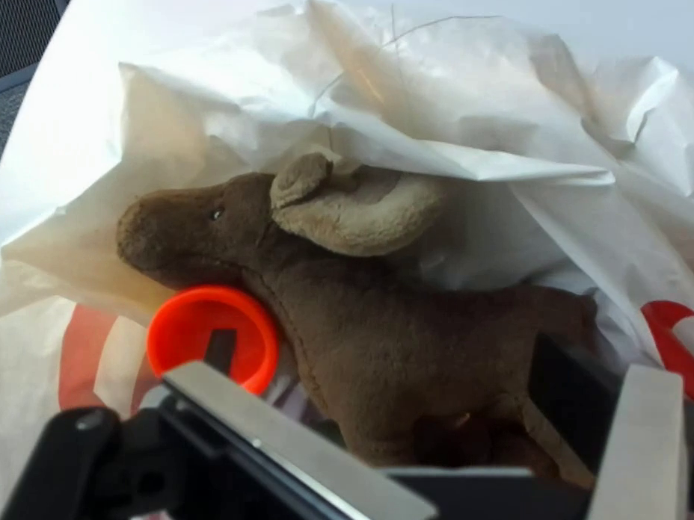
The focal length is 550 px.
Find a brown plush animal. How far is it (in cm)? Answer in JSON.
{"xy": [400, 320], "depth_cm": 19.2}
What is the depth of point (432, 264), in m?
0.21
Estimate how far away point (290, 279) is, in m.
0.20
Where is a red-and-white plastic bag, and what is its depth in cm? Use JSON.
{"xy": [250, 97], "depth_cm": 17.8}
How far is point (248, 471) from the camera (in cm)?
8.9
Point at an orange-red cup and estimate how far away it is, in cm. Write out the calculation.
Location: (182, 329)
Edge pixels: (149, 324), (279, 347)
Size in pixels = sqrt((279 - 149)**2 + (347 - 324)**2) = 132 px
Actual size ~ 5.0 cm
Distance from the camera = focal length * actual size / size in pixels = 550 * 5.0 / 132 = 20.8 cm
